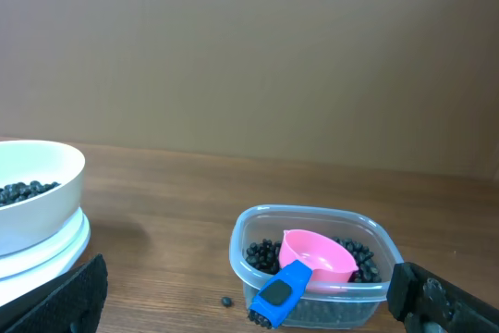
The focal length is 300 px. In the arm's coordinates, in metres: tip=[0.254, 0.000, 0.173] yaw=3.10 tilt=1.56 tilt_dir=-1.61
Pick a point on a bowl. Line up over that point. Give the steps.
Bowl: at (4, 229)
Going straight down, the gripper lands: below the picture
Gap right in the picture: about -0.210 m
Gap up in the picture: about 0.136 m
Picture right, in the arm's axes = (cos(yaw), sin(yaw)) = (cos(3.10), sin(3.10)) = (-0.999, 0.042)
Picture up, in the arm's axes = (-sin(yaw), cos(yaw)) = (-0.042, -0.999)
Move = gap right * picture right + gap up * picture up = -0.210 * (-0.999, 0.042) + 0.136 * (-0.042, -0.999) = (0.204, -0.145) m
Goal = tip + move = (0.254, 0.000) + (0.204, -0.145) = (0.458, -0.145) m
Length of the move = sqrt(0.204^2 + (-0.145)^2) = 0.250 m
Lined up already (within 0.02 m)? 0.250 >= 0.02, so no
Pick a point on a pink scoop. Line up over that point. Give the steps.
Pink scoop: at (308, 248)
Going straight down, the gripper lands: below the picture
Gap right in the picture: about 0.070 m
Gap up in the picture: about 0.183 m
Picture right, in the arm's axes = (cos(yaw), sin(yaw)) = (cos(3.10), sin(3.10)) = (-0.999, 0.042)
Picture up, in the arm's axes = (-sin(yaw), cos(yaw)) = (-0.042, -0.999)
Move = gap right * picture right + gap up * picture up = 0.070 * (-0.999, 0.042) + 0.183 * (-0.042, -0.999) = (-0.078, -0.180) m
Goal = tip + move = (0.254, 0.000) + (-0.078, -0.180) = (0.176, -0.180) m
Length of the move = sqrt((-0.078)^2 + (-0.180)^2) = 0.196 m
Lined up already (within 0.02 m)? 0.196 >= 0.02, so no
